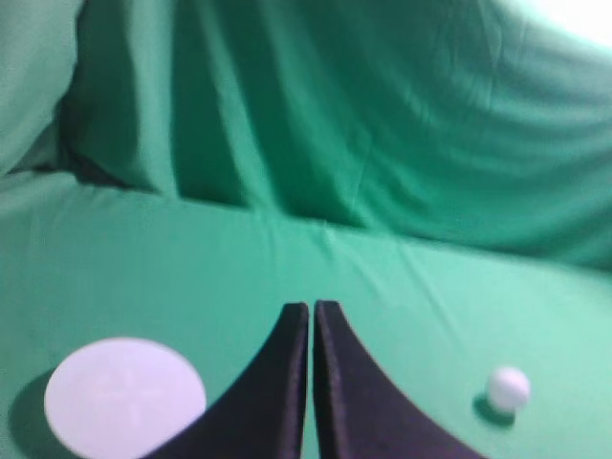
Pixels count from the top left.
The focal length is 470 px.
Euclidean distance to the white plate at x=125, y=394 from fingertips: 30.5cm
